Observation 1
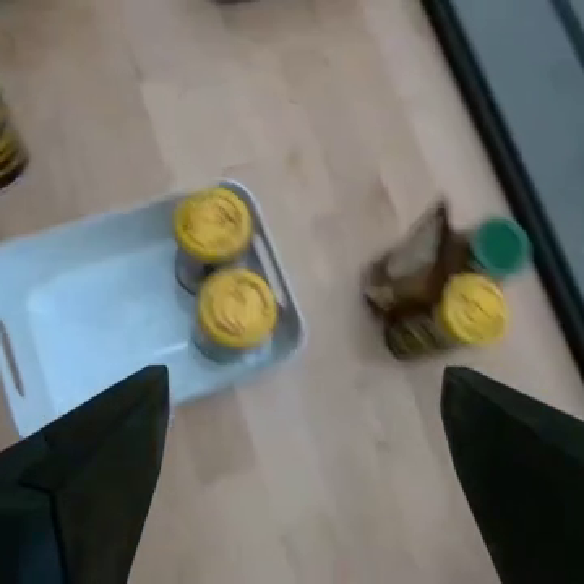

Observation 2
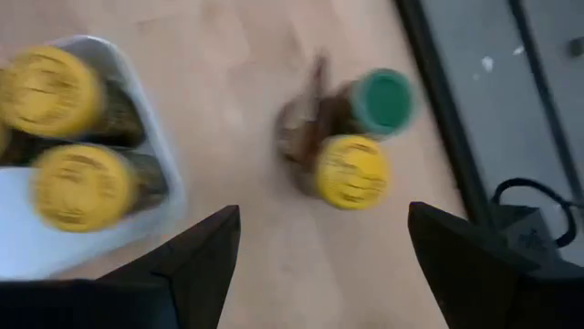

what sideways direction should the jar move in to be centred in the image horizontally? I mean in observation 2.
right
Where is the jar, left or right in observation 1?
right
